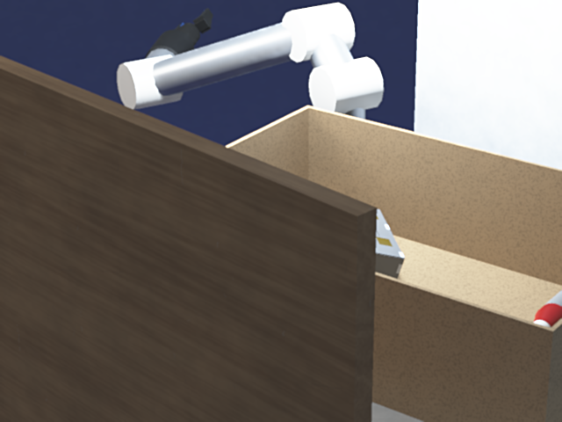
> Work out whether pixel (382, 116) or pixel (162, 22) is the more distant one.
Pixel (162, 22), it's more distant.
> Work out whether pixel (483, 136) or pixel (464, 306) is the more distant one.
Pixel (483, 136), it's more distant.
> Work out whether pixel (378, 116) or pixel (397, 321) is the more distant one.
Pixel (378, 116), it's more distant.
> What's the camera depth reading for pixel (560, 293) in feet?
I'd say 6.0 ft.
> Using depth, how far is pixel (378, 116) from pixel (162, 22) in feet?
About 4.5 ft, straight-line.
